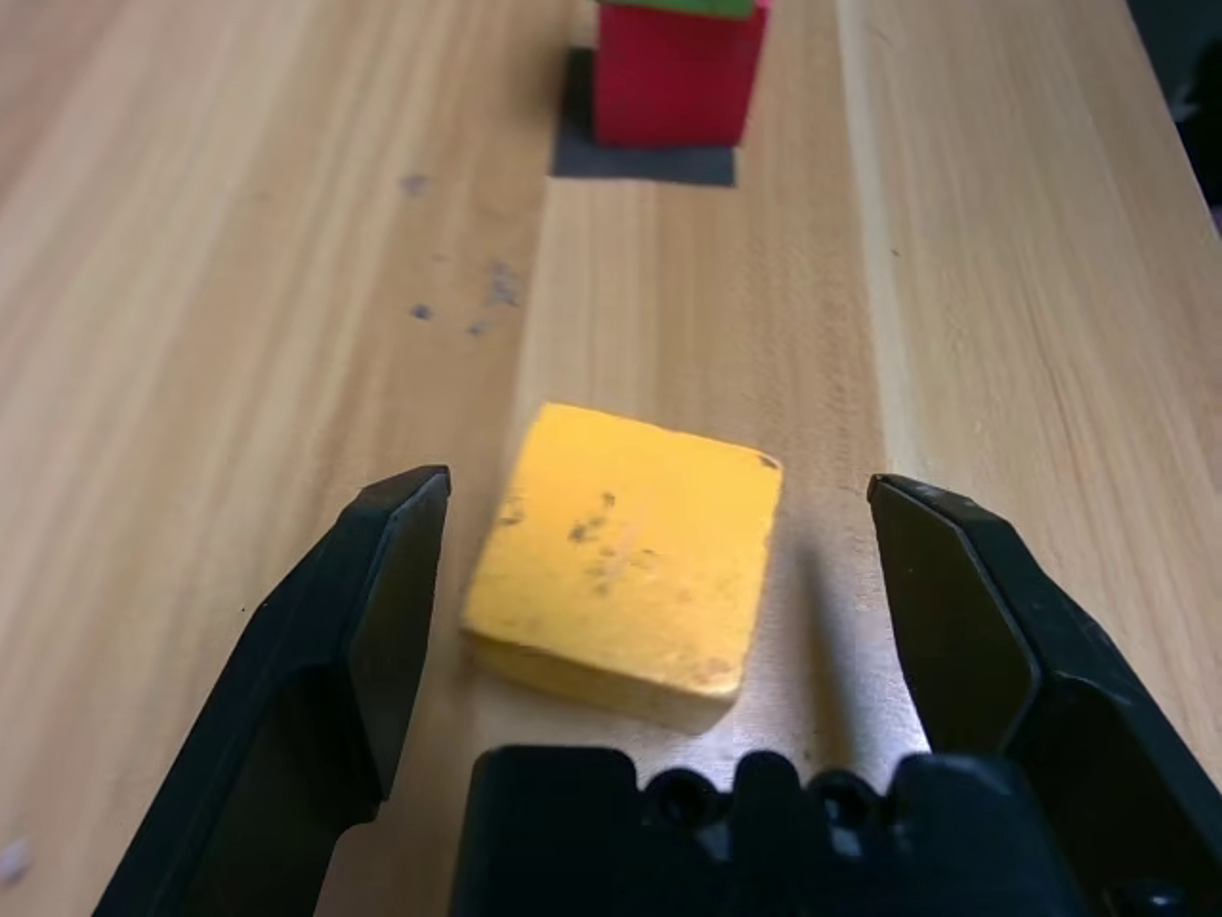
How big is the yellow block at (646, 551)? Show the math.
True span: about 3.8 cm
Endpoints: (499, 514), (762, 581)
Apparent span = sqrt((762 - 499)^2 + (581 - 514)^2) = 271 px
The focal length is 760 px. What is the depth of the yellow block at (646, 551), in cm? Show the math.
Depth = focal length * true span / apparent span = 760 * 3.8 / 271 = 10.7 cm
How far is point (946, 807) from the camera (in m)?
0.062
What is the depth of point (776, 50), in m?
0.224
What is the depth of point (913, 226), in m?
0.189
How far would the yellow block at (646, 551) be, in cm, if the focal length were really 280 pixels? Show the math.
Depth = focal length * true span / apparent span = 280 * 3.8 / 271 = 3.9 cm
